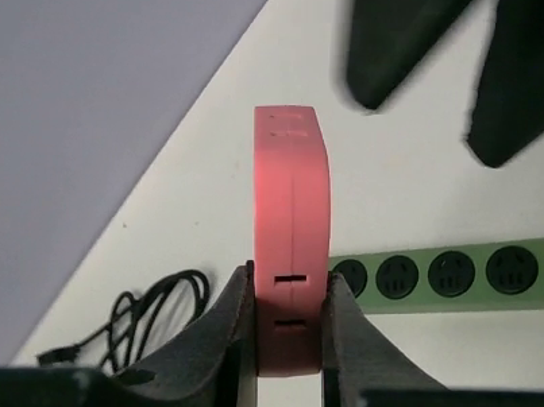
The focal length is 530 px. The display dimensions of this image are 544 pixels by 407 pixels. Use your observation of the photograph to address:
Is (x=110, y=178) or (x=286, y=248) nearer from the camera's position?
(x=286, y=248)

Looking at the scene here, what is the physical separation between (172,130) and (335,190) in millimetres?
292

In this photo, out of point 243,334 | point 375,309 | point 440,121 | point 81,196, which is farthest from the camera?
point 81,196

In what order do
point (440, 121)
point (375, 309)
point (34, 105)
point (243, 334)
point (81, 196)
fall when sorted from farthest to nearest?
point (81, 196)
point (34, 105)
point (440, 121)
point (375, 309)
point (243, 334)

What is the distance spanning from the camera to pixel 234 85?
689 millimetres

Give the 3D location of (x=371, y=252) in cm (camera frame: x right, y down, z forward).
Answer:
(9.1, 4.5, 47.3)

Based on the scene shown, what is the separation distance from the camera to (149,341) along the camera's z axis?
1.932 ft

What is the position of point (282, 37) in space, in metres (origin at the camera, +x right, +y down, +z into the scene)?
(0.015, -0.209, 0.672)

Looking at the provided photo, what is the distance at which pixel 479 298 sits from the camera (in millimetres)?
371

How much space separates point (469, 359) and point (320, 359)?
0.305 meters

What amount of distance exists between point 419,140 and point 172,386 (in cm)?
45.2

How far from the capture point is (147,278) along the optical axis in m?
0.636

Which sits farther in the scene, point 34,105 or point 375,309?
point 34,105

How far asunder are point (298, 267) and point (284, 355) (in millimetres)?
23

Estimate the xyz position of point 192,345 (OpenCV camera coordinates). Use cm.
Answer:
(-1.4, 2.5, 9.2)

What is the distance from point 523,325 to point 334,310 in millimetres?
321

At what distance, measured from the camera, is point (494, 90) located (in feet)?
0.513

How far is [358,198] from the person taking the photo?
1.654 ft

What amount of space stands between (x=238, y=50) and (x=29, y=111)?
0.266 meters

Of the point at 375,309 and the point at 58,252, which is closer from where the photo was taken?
the point at 375,309

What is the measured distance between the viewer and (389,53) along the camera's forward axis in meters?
0.103

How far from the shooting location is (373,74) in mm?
106

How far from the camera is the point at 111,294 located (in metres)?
0.665
